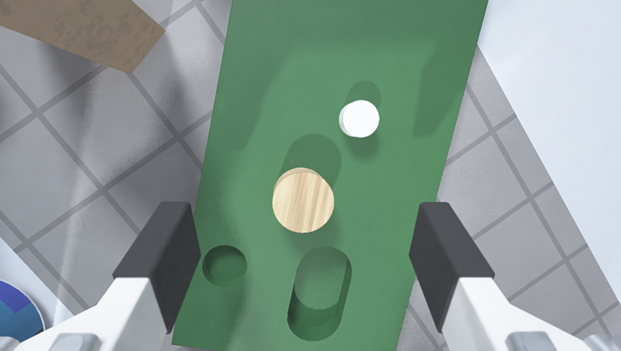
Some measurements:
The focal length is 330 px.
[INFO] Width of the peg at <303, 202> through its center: 2.3 cm
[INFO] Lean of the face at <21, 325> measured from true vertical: 0 degrees
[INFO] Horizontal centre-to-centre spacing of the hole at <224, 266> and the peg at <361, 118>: 8.3 cm
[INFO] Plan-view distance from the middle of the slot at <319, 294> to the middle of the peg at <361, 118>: 7.8 cm
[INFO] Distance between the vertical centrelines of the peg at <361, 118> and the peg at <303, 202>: 3.9 cm
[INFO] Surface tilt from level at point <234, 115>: 0 degrees
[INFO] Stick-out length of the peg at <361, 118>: 0.9 cm
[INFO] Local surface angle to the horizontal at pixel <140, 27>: 90 degrees
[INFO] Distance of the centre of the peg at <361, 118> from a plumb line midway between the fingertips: 4.2 cm
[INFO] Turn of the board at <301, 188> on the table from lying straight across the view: 78 degrees
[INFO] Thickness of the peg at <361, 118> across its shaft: 1.4 cm
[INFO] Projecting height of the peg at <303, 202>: 1.5 cm
